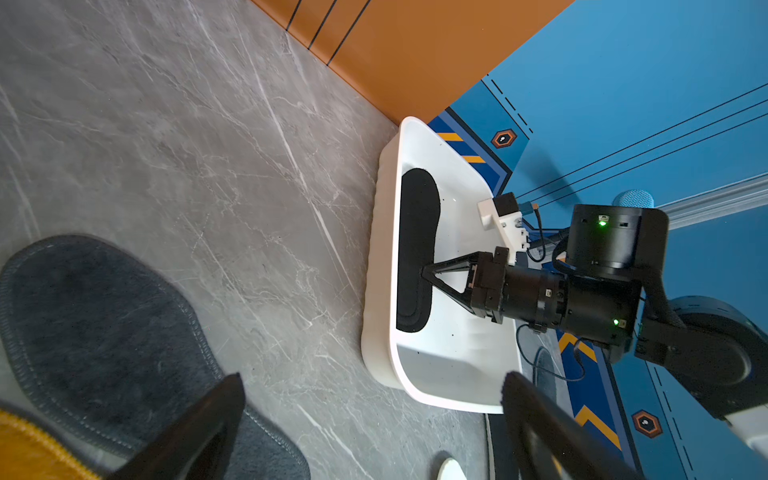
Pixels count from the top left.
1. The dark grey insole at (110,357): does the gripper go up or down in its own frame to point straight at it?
You'd move down.
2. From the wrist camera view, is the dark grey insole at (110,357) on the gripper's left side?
yes
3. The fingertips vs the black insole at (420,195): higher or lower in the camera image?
The fingertips are lower in the camera image.
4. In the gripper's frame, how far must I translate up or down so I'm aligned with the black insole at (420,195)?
Shift 5.6 cm down.
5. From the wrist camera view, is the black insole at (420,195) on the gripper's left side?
no
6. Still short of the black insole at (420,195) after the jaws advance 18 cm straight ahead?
yes
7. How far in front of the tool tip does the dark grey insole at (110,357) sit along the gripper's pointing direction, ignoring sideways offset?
Still 6.1 cm.
